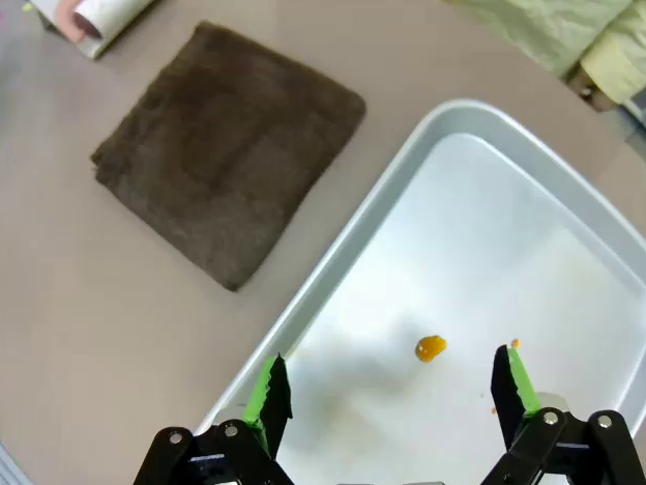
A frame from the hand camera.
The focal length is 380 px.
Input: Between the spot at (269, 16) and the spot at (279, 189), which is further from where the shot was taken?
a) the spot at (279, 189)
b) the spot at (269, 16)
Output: b
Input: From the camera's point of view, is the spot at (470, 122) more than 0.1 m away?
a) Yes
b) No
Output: a
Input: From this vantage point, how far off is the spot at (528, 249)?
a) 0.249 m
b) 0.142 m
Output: a
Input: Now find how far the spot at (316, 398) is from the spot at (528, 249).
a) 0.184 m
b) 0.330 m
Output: a
